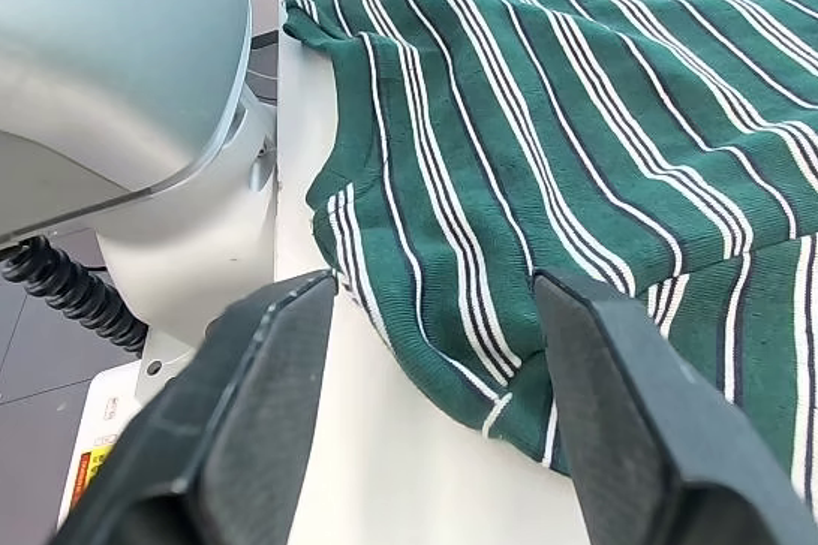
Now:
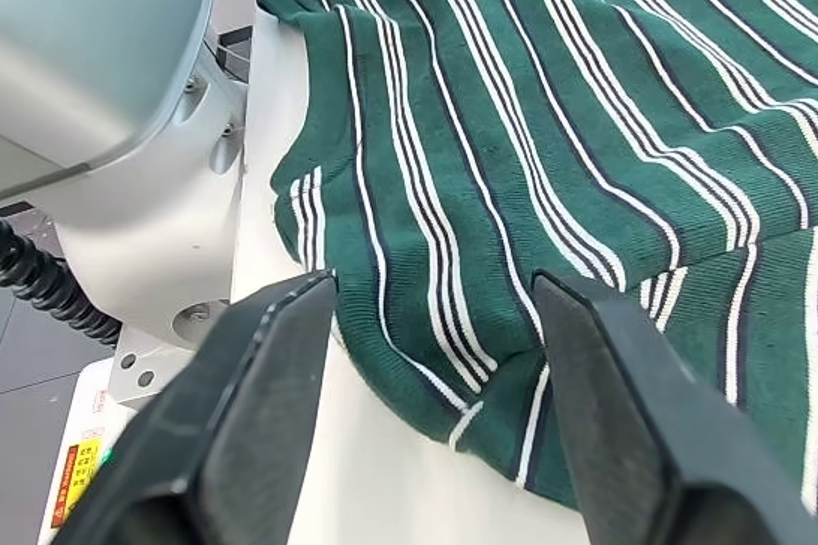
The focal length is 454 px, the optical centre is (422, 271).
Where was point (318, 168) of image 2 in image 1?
[350, 185]
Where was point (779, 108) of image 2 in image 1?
[770, 129]
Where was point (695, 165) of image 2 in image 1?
[695, 182]
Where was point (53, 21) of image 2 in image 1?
[134, 64]
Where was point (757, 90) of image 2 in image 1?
[750, 112]
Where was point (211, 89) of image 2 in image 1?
[248, 113]
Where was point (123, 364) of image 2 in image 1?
[149, 371]
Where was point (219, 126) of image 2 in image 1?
[255, 147]
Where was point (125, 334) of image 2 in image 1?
[150, 341]
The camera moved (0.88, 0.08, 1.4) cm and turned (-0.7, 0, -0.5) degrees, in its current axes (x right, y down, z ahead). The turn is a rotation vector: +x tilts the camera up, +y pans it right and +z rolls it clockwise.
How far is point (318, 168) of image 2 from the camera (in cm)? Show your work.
Same point in image 1: (350, 185)
Lens distortion: small
Corrected for the turn = (350, 185) rotated by (0.7, 0, 0.5) degrees = (351, 179)
Disparity in x = 351 - 318 = 33 px
Pixels from centre = 351 - 422 = -71 px
Depth = (focal length · move right - pixels from centre · move ahead) / disparity = (454 · 0.88 - (-71) · 1.4) / 33 = (399.52 - (-99.4)) / 33 = 498.92 / 33 = 15.1 cm
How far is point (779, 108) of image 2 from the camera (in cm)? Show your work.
Same point in image 1: (770, 129)
Lens distortion: small
Corrected for the turn = (770, 129) rotated by (0.7, 0, 0.5) degrees = (773, 126)
Disparity in y = 126 - 108 = 18 px
Pixels from centre = 126 - 271 = -145 px
Depth = (focal length · move down - pixels from centre · move ahead) / disparity = (454 · 0.08 - (-145) · 1.4) / 18 = (36.32 - (-203)) / 18 = 239.32 / 18 = 13.3 cm
